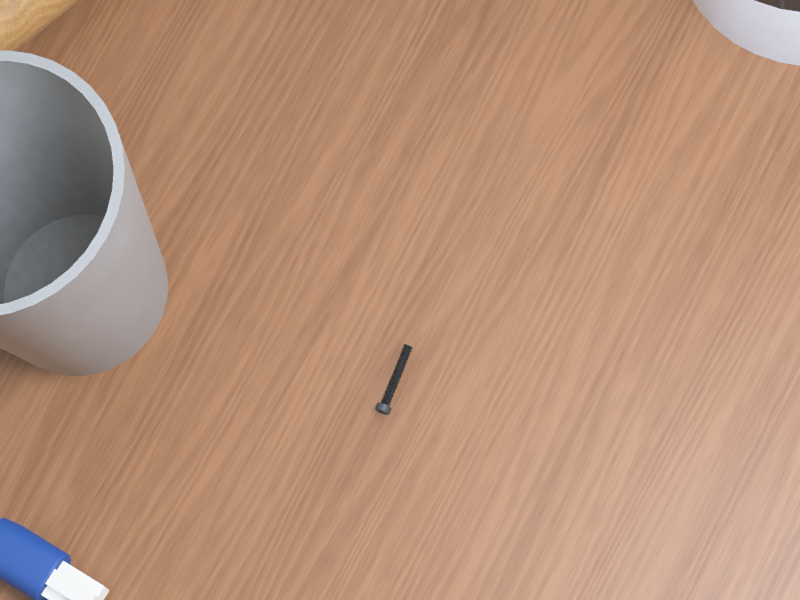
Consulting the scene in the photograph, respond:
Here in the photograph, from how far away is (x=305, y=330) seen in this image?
74.8 centimetres

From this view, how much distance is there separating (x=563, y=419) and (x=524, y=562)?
44 mm

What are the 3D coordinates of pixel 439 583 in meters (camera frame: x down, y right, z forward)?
(0.082, 0.011, 0.720)

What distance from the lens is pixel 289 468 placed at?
2.415ft

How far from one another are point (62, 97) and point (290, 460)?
129 millimetres

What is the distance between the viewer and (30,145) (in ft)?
2.374

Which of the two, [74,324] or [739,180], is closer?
[74,324]

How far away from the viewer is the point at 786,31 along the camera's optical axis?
729mm

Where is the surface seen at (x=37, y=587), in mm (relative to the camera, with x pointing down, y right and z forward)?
(83, -105, 724)

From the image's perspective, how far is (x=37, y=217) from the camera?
29.93 inches

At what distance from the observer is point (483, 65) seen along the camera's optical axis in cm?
76.5

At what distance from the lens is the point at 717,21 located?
75.1 cm

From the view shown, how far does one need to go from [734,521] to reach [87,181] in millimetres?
215

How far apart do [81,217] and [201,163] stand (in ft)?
0.132

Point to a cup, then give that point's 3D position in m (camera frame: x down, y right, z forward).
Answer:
[62, 222], at (-0.024, -0.104, 0.766)

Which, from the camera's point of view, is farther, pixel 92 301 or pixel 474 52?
pixel 474 52

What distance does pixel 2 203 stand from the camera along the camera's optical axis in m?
0.744

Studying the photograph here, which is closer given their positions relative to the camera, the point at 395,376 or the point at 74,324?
the point at 74,324
